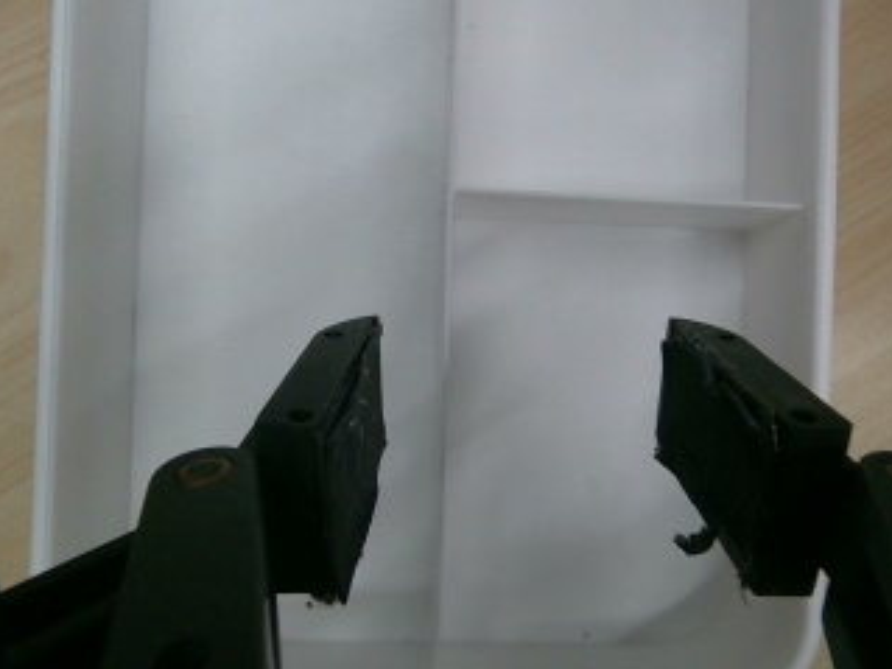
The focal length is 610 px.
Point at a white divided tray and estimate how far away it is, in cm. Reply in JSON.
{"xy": [518, 174], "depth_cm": 14.8}
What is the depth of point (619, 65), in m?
0.150
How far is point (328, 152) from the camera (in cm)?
14.6
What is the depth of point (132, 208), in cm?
14.3
